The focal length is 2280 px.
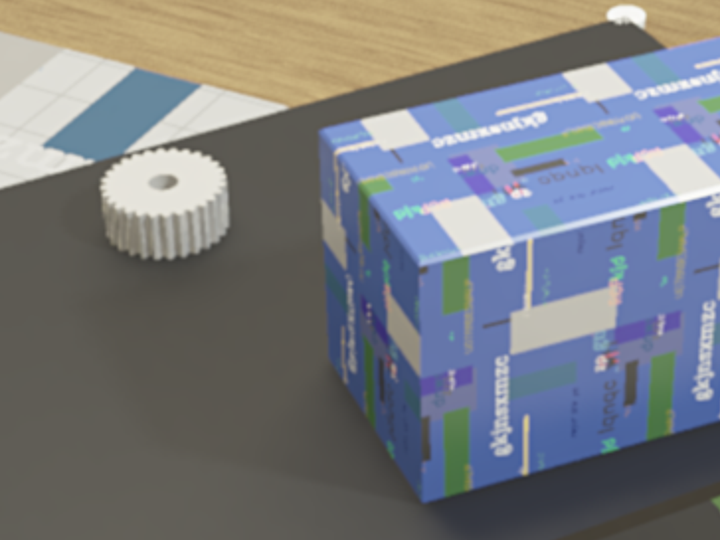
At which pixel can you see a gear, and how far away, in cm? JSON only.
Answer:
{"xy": [165, 204], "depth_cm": 63.7}

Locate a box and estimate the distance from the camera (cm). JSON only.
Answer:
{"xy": [602, 258], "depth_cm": 53.0}

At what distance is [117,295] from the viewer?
2.056 ft

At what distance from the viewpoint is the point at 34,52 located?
1.388m

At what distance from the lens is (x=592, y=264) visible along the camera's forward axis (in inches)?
20.85

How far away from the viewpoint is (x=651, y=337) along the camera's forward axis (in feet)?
1.802

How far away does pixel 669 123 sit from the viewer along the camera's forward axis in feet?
1.824

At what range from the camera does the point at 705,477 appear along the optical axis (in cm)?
55.6
